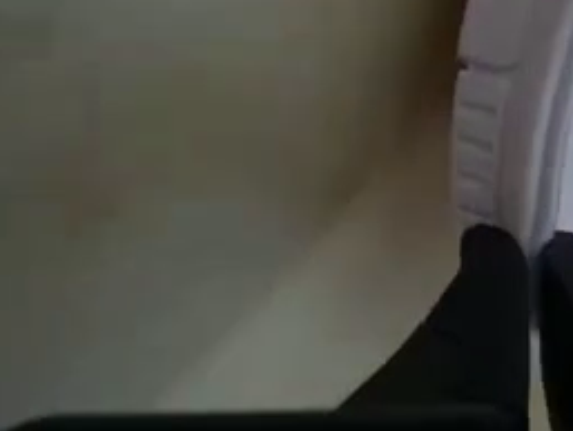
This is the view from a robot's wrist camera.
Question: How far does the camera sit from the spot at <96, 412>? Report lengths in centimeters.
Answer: 11.3 cm.

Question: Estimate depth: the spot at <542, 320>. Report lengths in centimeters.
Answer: 8.7 cm.

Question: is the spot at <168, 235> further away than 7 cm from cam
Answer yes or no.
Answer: Yes.

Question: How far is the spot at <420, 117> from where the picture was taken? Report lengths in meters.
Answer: 0.125 m.

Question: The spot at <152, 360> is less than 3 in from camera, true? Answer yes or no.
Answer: No.

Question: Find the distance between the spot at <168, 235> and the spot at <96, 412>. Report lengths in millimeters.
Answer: 28 mm.

